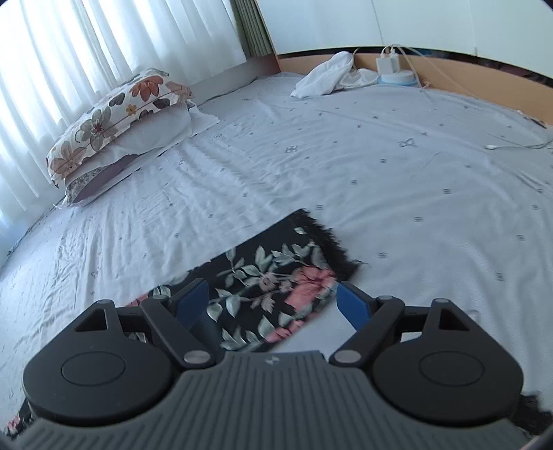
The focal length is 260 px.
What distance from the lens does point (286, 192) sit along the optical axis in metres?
0.497

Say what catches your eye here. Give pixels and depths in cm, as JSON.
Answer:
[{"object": "floral pillow", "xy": [114, 118], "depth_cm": 82.4}, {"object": "white cloth", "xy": [325, 76], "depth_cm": 84.1}]

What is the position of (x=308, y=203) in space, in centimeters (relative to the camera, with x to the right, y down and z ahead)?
(5.8, -3.5, 45.2)

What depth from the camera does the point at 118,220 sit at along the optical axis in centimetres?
67.3

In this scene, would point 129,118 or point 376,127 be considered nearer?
point 376,127

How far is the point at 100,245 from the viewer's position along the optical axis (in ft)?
1.973

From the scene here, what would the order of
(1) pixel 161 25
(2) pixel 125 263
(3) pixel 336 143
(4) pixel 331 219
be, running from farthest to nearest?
(1) pixel 161 25 > (3) pixel 336 143 > (2) pixel 125 263 > (4) pixel 331 219

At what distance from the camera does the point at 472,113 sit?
48.4cm

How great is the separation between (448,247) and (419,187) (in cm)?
13.0

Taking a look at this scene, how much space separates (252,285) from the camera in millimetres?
352

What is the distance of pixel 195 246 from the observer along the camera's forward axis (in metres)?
0.466

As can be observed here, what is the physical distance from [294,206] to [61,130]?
1.432 meters

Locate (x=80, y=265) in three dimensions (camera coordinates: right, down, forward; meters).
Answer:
(-0.542, 0.116, 0.566)

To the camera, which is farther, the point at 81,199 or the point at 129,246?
the point at 81,199

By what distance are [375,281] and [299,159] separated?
349 mm

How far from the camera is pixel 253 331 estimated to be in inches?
12.10

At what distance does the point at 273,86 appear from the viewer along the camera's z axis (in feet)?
3.761

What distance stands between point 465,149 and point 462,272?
0.963 feet
